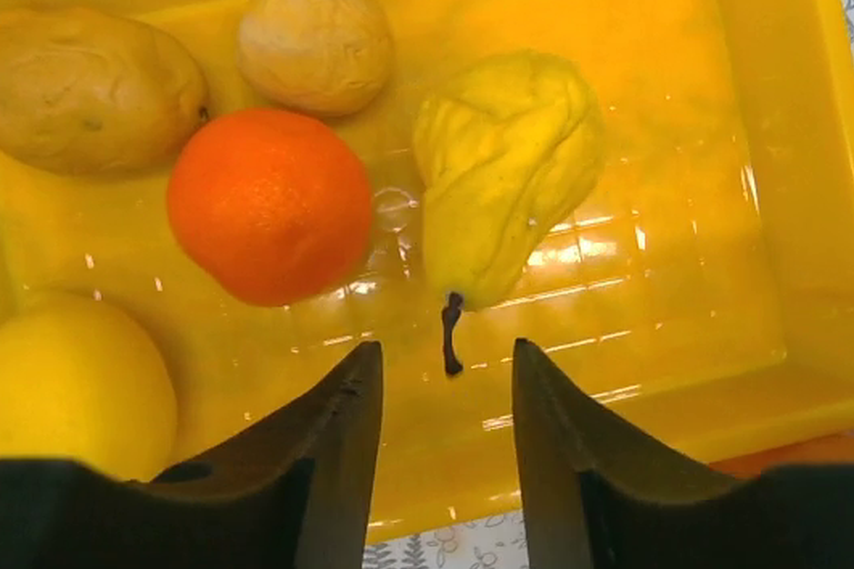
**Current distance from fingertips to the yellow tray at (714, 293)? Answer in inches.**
7.7 inches

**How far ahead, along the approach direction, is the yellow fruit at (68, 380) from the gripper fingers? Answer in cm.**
3.2 centimetres

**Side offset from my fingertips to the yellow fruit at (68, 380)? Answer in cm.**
Left by 13.5 centimetres

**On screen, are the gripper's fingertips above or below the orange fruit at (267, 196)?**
Below

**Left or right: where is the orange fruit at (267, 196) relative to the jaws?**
Left

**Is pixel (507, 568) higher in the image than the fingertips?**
No

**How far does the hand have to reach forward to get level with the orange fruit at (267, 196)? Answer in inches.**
3.2 inches

